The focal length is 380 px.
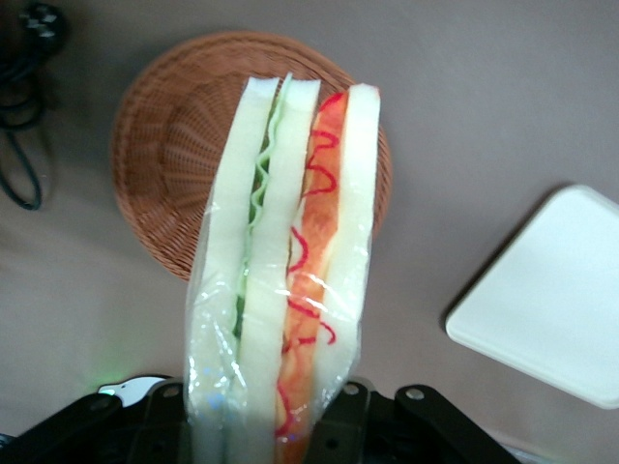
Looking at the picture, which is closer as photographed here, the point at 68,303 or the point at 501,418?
the point at 68,303

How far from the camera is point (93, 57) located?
38.9 centimetres

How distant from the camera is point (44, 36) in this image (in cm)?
36.5

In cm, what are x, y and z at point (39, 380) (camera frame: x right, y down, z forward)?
(-43.6, 22.9, 59.6)

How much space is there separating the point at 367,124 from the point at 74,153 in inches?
16.74

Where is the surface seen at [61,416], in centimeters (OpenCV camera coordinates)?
(-7.2, 5.1, 10.6)

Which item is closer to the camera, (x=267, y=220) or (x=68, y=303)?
(x=267, y=220)

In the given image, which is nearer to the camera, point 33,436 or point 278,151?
point 33,436

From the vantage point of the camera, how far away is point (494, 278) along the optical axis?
51.0 cm

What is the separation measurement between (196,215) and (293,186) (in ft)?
1.168

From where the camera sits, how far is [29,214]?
468mm

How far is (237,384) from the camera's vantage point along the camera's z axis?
10.8cm

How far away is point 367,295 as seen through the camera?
528 mm

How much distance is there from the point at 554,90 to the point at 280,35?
0.991ft

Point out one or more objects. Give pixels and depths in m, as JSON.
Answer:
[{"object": "wedge", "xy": [281, 280], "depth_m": 0.115}]

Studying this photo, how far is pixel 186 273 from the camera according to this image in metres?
0.444

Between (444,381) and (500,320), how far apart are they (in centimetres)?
14.1

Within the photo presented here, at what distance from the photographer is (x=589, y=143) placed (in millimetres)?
434
